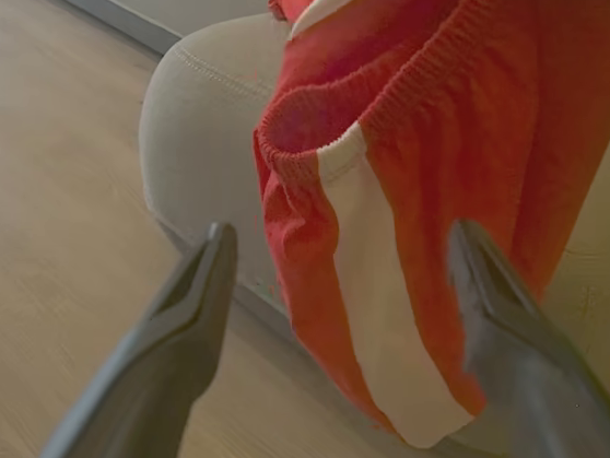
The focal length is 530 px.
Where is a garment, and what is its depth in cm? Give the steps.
Position in the image: (471, 43)
Opposite edges: (302, 14), (604, 148)
Size in pixels = √((604 − 302)² + (148 − 14)²) = 330 px
True size ≈ 12.6 cm
Distance = focal length × true size ÷ size in pixels = 530 × 12.6 ÷ 330 = 20.2 cm
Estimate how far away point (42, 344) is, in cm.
63.2
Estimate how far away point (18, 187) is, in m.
0.852
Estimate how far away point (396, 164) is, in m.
0.201
